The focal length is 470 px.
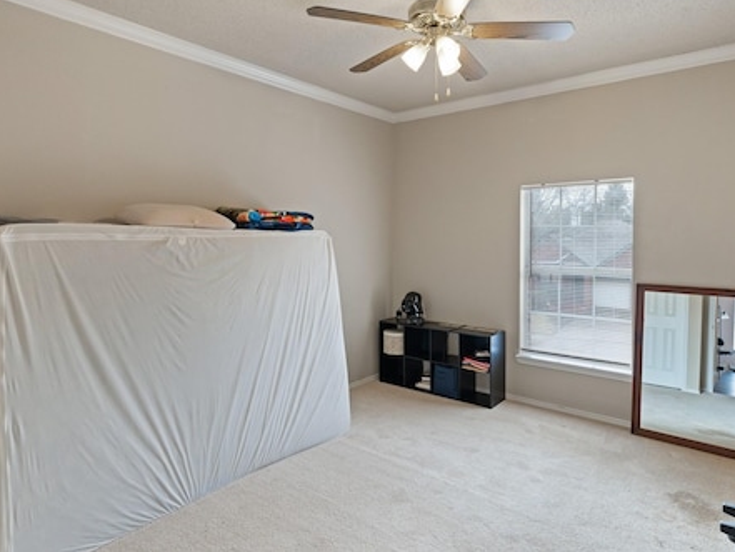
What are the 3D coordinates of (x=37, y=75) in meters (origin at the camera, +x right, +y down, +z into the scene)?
(-1.76, -1.08, 2.54)

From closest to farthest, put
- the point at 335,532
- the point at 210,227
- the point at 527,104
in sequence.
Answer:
the point at 335,532, the point at 210,227, the point at 527,104

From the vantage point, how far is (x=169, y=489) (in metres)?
2.56

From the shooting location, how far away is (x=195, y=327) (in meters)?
2.70

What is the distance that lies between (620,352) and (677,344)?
0.42 m

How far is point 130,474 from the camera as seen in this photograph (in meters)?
2.42

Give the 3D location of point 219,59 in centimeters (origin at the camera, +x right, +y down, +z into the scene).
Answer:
(-104, -153, 326)

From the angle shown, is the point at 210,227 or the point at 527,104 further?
the point at 527,104

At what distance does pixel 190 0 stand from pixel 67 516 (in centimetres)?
258

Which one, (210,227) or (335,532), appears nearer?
(335,532)

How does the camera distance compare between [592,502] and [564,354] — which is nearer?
[592,502]

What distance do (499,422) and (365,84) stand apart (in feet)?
9.56

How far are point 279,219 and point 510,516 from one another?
2284 mm

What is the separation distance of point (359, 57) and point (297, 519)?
2901mm

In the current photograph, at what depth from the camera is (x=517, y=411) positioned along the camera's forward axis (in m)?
3.86

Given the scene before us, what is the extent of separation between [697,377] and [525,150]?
2.12 meters

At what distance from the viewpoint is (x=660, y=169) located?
3218mm

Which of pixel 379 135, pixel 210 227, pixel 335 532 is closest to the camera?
pixel 335 532

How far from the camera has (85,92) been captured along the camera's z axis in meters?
2.73

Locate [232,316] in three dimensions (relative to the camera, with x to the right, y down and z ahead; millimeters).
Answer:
(-796, 229, 2857)

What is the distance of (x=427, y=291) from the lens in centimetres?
463

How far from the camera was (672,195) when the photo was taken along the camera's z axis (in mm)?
3182

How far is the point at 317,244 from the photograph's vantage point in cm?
339
